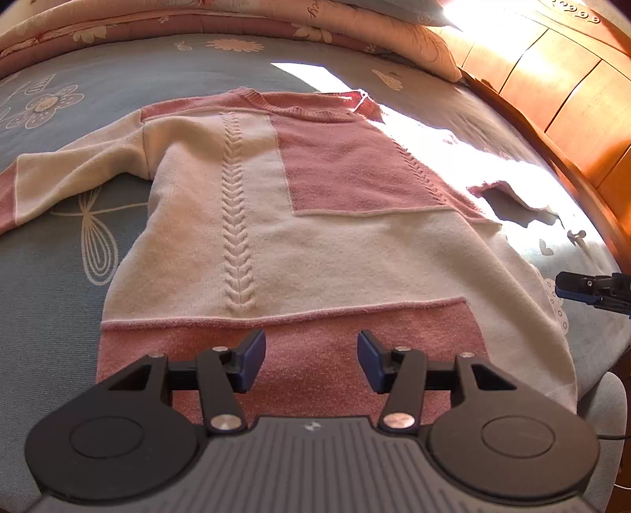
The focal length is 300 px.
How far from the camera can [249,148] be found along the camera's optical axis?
30.0 cm

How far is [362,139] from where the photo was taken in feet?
1.21

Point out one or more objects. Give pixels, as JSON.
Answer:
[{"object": "wooden headboard", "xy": [571, 98]}]

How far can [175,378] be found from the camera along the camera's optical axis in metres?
0.09

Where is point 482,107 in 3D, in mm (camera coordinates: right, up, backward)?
(574, 534, -763)

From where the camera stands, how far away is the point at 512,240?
1.107 ft

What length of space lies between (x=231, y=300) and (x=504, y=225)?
1.210 ft

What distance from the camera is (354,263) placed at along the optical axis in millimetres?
241

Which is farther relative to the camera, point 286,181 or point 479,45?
point 479,45

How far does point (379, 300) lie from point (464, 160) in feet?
1.05

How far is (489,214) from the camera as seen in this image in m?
0.34

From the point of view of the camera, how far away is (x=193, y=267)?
20.3cm

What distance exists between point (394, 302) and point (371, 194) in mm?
129

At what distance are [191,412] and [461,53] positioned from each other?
4.842 ft

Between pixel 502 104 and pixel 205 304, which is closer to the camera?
pixel 205 304

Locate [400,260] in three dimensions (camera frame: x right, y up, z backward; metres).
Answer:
(0.079, 0.006, -0.256)

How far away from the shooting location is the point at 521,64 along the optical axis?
663 mm

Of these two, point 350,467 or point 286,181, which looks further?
point 286,181
